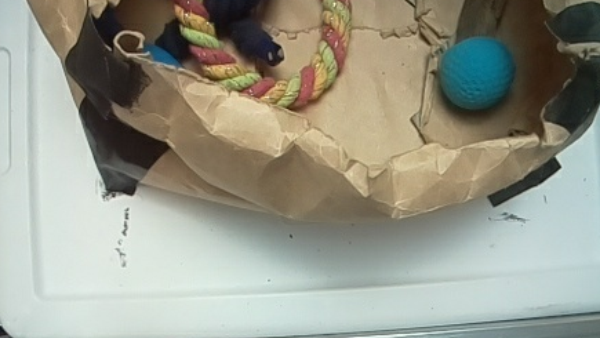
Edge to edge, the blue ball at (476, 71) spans 4.1 centimetres.
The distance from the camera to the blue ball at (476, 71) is 25.1 centimetres.
